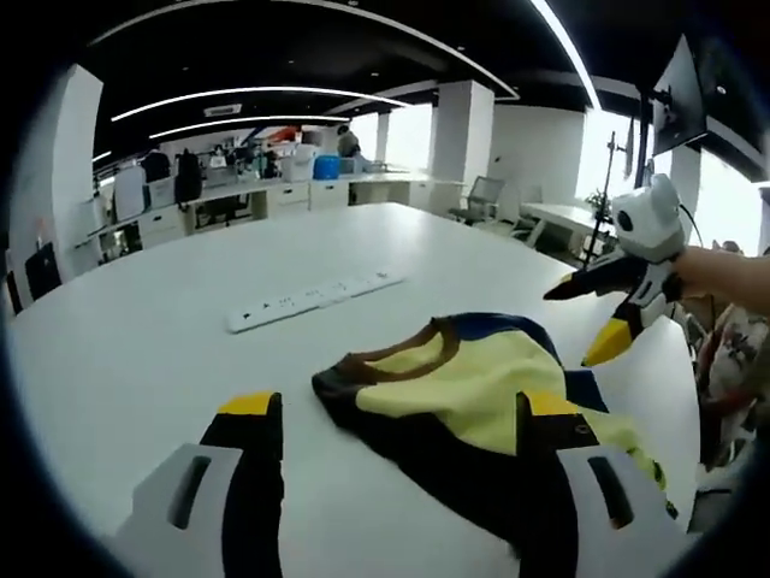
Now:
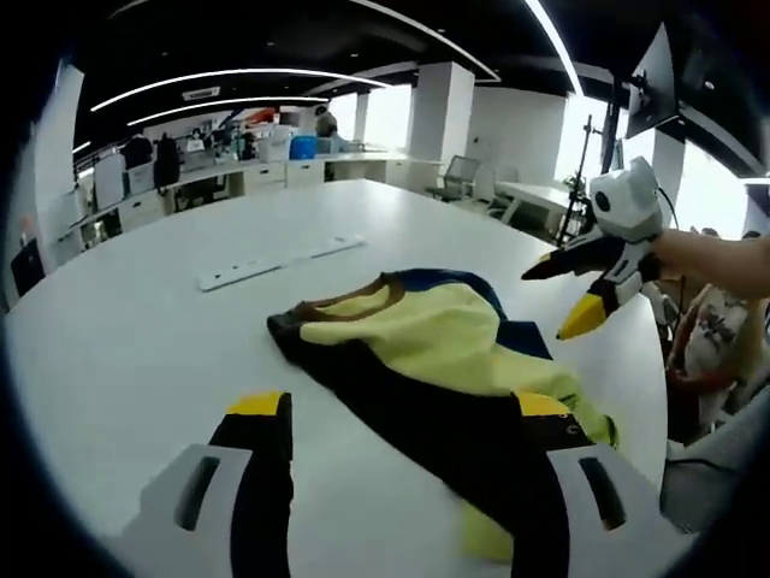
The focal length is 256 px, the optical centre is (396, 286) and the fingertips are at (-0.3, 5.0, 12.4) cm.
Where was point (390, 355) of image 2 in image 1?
[462, 427]
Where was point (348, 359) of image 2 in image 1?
[415, 431]
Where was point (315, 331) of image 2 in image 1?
[375, 400]
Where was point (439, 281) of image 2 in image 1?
[496, 327]
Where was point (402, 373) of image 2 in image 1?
[473, 445]
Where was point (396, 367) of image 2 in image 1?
[468, 439]
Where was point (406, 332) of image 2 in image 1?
[480, 402]
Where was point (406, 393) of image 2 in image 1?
[478, 465]
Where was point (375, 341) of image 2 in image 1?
[447, 414]
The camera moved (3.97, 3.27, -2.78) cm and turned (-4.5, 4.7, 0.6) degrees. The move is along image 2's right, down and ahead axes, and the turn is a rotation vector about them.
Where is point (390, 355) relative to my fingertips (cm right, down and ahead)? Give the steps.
Match in image 1: (462, 427)
Lens distortion: too large to triangulate
Estimated depth ~ 19.8 cm
Right of the camera ~ -0.5 cm
Down from the camera ~ 5.5 cm
Offset = (right, down, depth) - fingertips = (-0.5, 5.5, 19.8) - (-0.3, 5.0, 12.4) = (-0.2, 0.5, 7.4) cm
Would closing now pinch that exact spot? no
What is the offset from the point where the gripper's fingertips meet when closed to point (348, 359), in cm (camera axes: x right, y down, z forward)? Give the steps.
Match in image 1: (415, 431)
Lens distortion: too large to triangulate
Estimated depth ~ 20.3 cm
Right of the camera ~ -4.0 cm
Down from the camera ~ 6.0 cm
Offset = (right, down, depth) - fingertips = (-4.0, 6.0, 20.3) - (-0.3, 5.0, 12.4) = (-3.7, 1.0, 7.9) cm
Would closing now pinch that exact spot? no
